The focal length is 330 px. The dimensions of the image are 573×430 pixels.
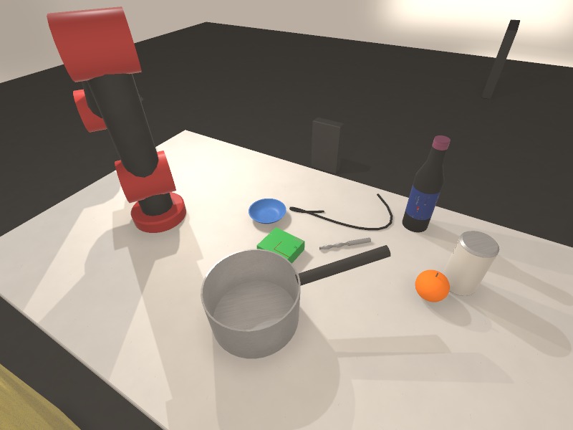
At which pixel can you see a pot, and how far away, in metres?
(263, 298), 0.650 metres

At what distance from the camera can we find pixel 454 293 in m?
0.650

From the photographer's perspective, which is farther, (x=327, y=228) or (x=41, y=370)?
(x=41, y=370)

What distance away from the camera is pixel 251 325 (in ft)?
1.990

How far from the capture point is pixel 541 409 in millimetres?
498

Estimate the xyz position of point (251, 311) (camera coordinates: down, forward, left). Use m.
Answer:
(0.184, 0.629, 0.066)

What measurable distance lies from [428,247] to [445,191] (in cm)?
145.3

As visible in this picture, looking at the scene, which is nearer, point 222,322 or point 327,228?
point 222,322

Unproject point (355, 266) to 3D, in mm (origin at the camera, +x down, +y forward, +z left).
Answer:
(90, 580, -122)

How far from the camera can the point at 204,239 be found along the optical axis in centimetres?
78.2

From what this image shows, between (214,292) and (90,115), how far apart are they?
51.9 cm

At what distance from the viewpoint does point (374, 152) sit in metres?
2.393

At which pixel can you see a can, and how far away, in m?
(470,261), 0.589 m

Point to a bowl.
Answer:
(267, 211)

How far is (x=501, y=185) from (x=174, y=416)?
2.238 metres

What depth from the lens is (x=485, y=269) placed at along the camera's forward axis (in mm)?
595

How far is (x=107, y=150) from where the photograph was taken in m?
2.485

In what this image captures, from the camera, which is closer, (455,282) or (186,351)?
(186,351)

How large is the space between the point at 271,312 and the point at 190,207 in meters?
0.394

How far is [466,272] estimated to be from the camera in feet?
1.990
